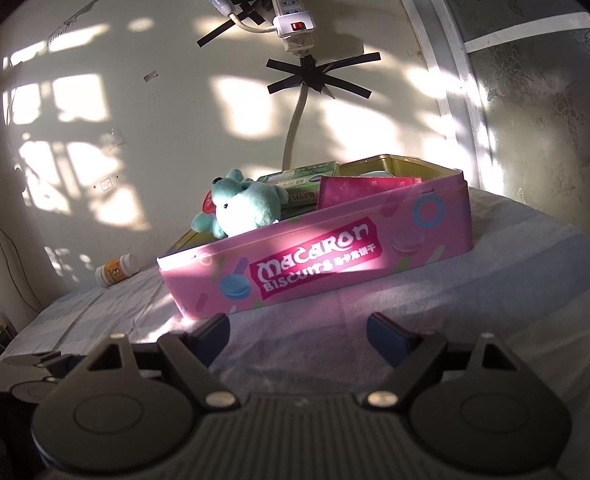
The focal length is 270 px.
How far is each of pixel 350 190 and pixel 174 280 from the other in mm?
192

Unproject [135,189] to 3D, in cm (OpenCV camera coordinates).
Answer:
(-37.5, -14.4, 52.7)

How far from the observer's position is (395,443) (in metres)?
0.04

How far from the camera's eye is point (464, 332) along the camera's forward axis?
14.8cm

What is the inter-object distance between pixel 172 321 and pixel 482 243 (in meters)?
0.34

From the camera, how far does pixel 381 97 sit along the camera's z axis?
48.1 centimetres

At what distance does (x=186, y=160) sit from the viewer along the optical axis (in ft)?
1.68

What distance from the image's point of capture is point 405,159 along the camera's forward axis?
383 millimetres

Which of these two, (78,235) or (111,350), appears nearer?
(111,350)

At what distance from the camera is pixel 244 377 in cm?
17.7

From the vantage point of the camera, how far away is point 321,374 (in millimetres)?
162

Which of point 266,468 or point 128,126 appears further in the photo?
point 128,126

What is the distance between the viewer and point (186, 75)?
1.441ft

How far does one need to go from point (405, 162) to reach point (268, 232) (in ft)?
0.92

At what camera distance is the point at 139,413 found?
0.149ft

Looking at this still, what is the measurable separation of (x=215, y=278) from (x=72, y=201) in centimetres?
60.9

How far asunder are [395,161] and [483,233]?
25.2 cm

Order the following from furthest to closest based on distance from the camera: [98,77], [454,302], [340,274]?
[98,77]
[340,274]
[454,302]

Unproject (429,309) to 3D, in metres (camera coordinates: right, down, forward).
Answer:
(0.092, 0.040, 0.180)

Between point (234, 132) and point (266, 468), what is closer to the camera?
point (266, 468)

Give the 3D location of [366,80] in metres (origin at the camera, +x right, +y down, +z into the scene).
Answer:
(0.132, -0.351, 0.465)

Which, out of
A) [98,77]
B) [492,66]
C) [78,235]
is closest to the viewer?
[492,66]

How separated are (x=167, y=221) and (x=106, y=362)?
558mm
